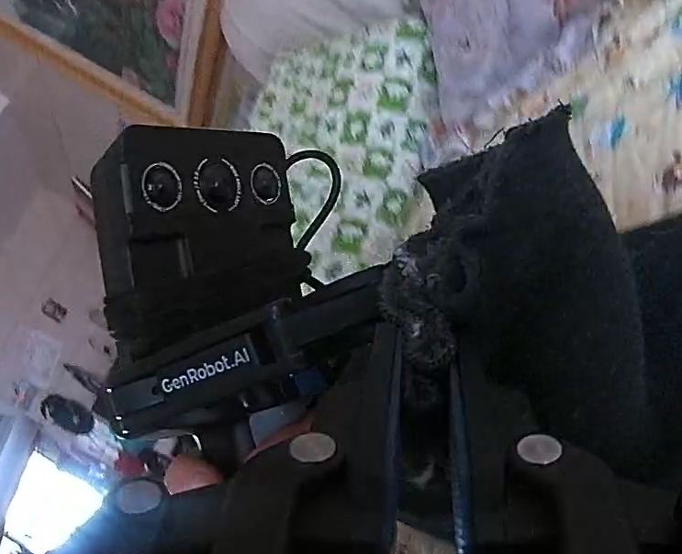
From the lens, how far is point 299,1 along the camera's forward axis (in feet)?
2.529

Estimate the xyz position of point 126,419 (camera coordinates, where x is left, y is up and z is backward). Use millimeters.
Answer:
(71, -48, -174)

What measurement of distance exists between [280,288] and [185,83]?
143.1cm

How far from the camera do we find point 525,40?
0.441 m

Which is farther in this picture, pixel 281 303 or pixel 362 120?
pixel 362 120

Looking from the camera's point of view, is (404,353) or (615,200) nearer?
(404,353)

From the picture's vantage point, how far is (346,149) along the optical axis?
2.201 ft

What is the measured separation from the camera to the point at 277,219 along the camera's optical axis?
24.0cm

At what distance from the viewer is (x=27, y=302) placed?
288.7cm

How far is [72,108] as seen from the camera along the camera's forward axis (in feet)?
6.640

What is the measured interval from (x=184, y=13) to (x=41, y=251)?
2.234 meters

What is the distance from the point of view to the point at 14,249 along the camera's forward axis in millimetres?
2876

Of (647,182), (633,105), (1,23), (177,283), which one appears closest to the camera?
(177,283)

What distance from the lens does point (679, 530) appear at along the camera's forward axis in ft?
0.217

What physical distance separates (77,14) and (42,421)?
2.301 meters

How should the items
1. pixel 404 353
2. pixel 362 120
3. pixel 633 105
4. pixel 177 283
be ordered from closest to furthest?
pixel 404 353
pixel 177 283
pixel 633 105
pixel 362 120

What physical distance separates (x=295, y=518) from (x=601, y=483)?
0.044 m

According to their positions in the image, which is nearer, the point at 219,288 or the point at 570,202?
the point at 570,202

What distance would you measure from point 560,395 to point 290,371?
2.44 inches

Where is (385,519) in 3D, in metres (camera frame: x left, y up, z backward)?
(-0.005, -0.035, -0.076)

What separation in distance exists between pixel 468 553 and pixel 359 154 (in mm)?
615

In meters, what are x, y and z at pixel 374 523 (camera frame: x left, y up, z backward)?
(-0.004, -0.035, -0.076)

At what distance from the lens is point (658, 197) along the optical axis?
0.251 m
